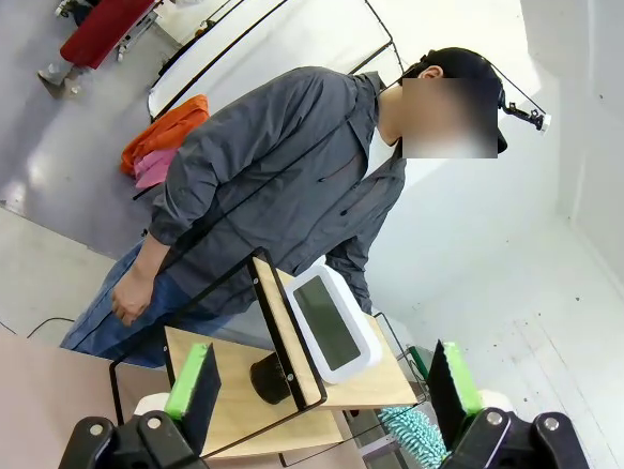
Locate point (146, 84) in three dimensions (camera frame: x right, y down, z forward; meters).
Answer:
(-1.817, -1.665, 3.795)

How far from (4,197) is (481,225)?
323.9 centimetres

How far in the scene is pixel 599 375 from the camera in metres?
2.492

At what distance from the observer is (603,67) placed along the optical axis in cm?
143.0

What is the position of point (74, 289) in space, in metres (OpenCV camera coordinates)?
(-1.144, 0.264, 1.618)

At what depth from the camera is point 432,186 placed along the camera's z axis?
244.8 cm

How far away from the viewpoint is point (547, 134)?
87.62 inches

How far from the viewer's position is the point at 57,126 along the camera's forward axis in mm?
2160

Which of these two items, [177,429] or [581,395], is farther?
[581,395]

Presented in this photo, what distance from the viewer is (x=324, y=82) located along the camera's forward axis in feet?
2.313

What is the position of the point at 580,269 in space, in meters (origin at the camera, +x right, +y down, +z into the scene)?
(2.386, 0.300, 2.864)

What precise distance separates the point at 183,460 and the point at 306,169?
0.707 m

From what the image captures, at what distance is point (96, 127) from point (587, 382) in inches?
176.61

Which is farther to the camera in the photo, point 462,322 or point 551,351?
point 462,322

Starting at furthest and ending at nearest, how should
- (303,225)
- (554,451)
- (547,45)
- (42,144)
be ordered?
(42,144) > (547,45) > (303,225) > (554,451)

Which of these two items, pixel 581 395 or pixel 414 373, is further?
pixel 581 395

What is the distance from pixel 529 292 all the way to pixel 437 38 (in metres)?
2.335

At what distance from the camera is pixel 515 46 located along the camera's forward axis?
1871 mm

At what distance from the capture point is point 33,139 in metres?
1.899

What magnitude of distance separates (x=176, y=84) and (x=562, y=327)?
409.0cm

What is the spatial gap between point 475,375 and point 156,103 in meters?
3.925

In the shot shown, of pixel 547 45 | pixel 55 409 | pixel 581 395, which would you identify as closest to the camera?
pixel 55 409

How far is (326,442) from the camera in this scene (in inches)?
26.19
